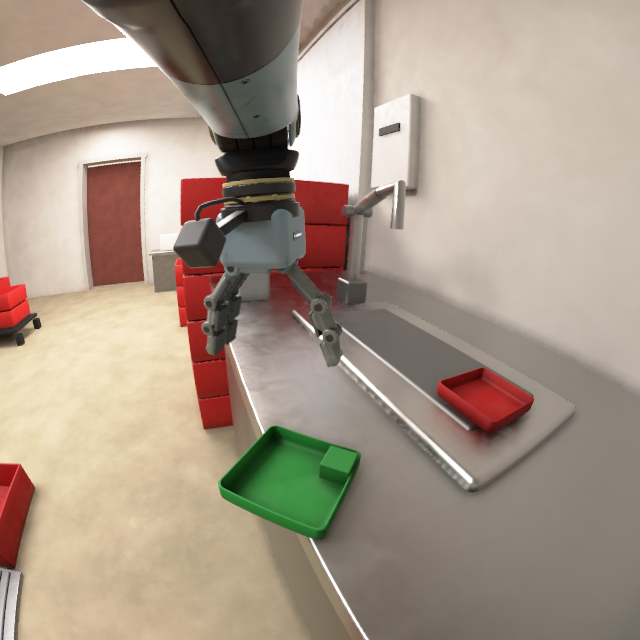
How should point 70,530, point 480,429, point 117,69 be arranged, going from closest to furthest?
1. point 480,429
2. point 70,530
3. point 117,69

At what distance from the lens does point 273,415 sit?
45.8cm

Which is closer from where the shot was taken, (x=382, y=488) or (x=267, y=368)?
(x=382, y=488)

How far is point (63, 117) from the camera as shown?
272.6cm

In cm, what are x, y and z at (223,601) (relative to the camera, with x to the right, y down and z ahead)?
(-34.5, 100.6, 72.9)

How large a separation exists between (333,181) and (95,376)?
234.6 centimetres

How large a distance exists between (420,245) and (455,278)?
0.246 m

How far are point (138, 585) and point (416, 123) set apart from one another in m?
2.197

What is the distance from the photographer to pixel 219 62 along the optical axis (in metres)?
0.077

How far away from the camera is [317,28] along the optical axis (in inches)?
70.87

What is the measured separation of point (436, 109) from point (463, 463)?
4.235 feet

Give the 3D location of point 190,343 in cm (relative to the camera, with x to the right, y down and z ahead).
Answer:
(-65.4, 11.9, 145.4)

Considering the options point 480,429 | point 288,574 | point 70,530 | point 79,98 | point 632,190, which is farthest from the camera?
point 79,98

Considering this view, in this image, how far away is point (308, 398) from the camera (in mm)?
508

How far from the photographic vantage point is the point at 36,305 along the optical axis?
3.532 metres

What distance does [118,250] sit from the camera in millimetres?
4639

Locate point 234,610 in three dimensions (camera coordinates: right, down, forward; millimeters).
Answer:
(-300, 1018, 702)

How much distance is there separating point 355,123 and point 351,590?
1.863 metres

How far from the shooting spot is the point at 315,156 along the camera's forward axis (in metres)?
2.005

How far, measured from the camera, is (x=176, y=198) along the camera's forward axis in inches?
181.24

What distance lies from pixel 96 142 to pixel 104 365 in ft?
13.719

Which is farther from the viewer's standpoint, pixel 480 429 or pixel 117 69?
pixel 117 69

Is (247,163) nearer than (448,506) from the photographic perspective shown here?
Yes
